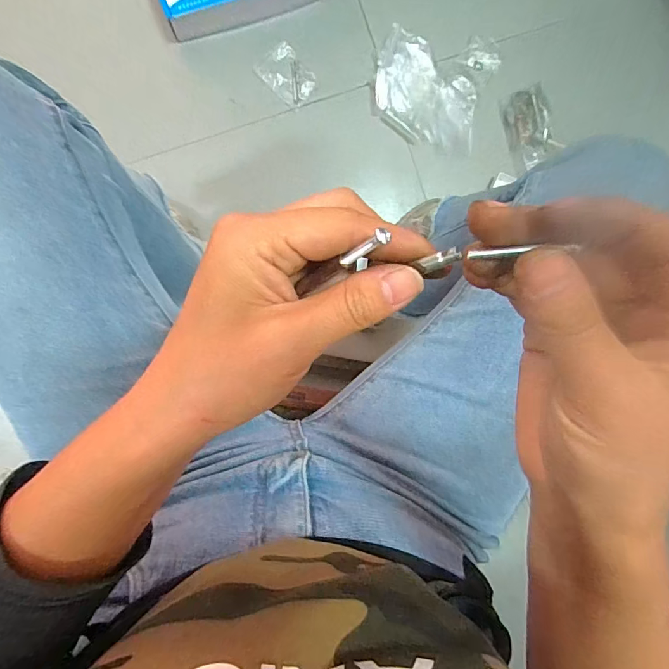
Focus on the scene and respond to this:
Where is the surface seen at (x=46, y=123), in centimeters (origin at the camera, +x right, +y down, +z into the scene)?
(-20.1, -14.7, 30.3)

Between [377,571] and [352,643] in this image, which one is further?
[377,571]

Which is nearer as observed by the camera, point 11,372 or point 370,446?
point 11,372

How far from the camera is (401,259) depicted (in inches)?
6.07

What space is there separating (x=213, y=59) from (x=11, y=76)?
0.46m

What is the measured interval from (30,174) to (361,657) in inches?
13.46

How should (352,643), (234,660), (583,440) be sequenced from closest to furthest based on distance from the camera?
(583,440), (234,660), (352,643)

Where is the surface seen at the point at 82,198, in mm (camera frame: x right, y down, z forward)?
(-182, -98, 315)

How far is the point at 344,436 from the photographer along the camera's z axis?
367 millimetres

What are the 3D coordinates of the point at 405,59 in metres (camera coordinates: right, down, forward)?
(0.112, -0.438, 0.693)

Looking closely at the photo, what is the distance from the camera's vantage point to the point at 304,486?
0.30 m

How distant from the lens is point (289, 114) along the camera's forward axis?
2.299 feet

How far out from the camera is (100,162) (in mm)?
345

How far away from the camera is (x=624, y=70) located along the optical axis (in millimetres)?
927

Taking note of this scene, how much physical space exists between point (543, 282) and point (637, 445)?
5.8 centimetres

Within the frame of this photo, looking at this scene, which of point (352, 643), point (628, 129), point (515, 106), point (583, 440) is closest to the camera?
point (583, 440)

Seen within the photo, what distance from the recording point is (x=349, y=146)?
725mm

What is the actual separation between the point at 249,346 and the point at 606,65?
1.18m

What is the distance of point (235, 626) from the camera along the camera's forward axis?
0.570 ft

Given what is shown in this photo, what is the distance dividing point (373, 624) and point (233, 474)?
152 millimetres

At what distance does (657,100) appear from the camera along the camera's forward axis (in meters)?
0.90

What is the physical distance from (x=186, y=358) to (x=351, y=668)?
5.55 inches

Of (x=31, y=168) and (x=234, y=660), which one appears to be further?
(x=31, y=168)
